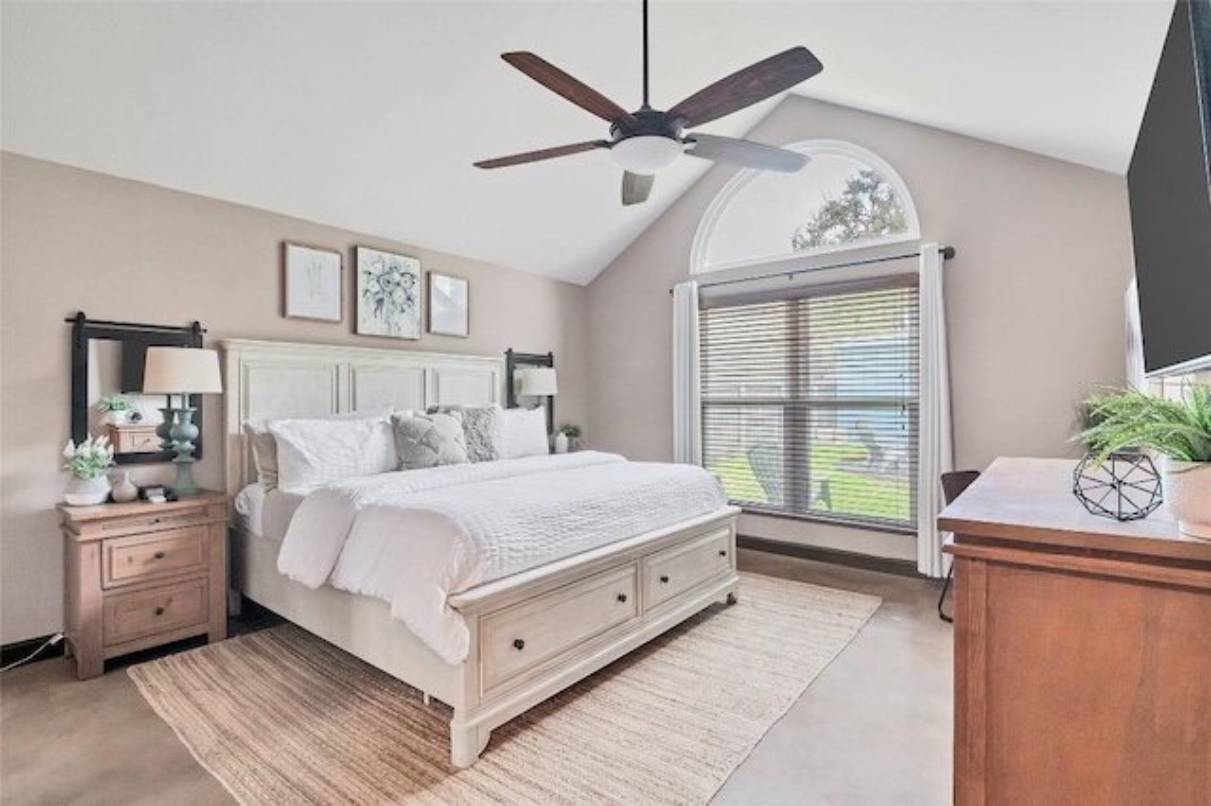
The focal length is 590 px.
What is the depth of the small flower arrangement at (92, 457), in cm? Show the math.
Opposite edges: (63, 456), (114, 456)
Physical size: about 23.6 cm
Apparent size = 114 - 63 = 51 px
Distance = focal length * physical size / apparent size = 590 * 23.6 / 51 = 273.0 cm
